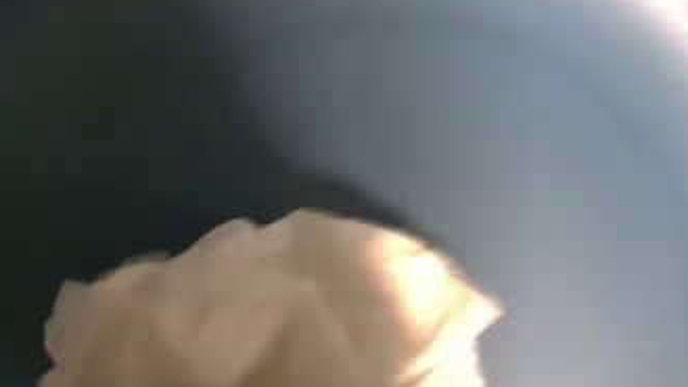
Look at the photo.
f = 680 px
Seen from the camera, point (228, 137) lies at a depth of 11 centimetres.
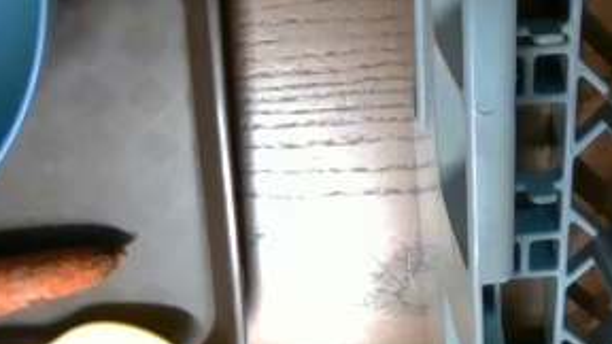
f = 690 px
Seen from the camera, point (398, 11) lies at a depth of 21 centimetres.
